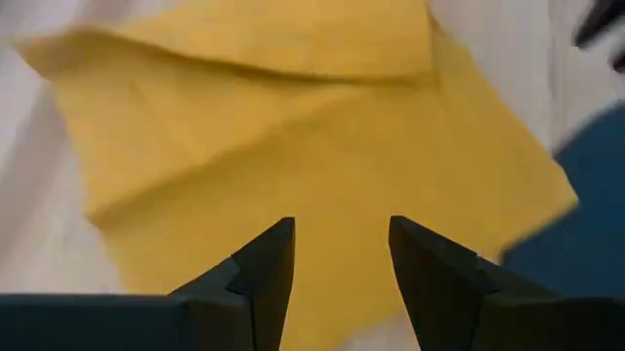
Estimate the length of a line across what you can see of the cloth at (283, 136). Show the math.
Actual size ≈ 23.7 cm
Edges: (105, 234), (456, 43)
Size in pixels = sqrt((456 - 105)^2 + (234 - 43)^2) = 400 px
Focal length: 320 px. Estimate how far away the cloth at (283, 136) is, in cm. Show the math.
Depth = focal length * actual size / size in pixels = 320 * 23.7 / 400 = 19.0 cm
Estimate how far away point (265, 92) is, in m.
0.189
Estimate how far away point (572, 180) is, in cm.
18.7
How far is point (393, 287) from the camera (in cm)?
16.6
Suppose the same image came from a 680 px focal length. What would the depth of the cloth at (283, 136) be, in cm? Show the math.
Depth = focal length * actual size / size in pixels = 680 * 23.7 / 400 = 40.3 cm
